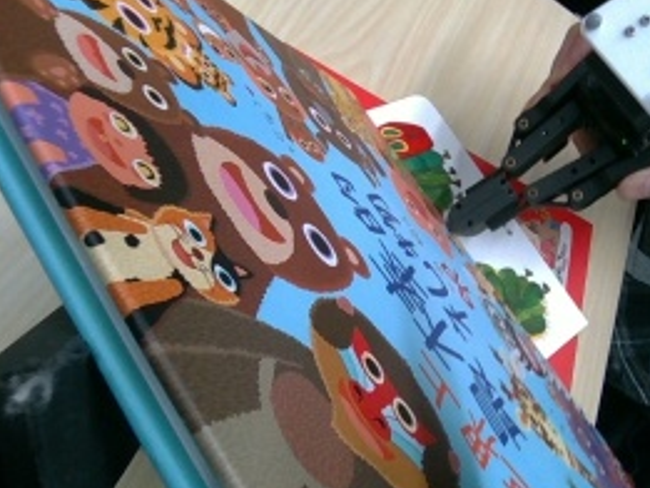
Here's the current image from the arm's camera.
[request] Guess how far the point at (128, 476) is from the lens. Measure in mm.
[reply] 233 millimetres
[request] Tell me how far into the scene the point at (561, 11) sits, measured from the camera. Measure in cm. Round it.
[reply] 49 centimetres
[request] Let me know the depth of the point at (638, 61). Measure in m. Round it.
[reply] 0.21 metres
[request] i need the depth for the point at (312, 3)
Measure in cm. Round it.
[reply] 39 centimetres
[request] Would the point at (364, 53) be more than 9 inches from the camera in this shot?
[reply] Yes
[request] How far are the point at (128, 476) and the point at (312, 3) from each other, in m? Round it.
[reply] 0.32 metres
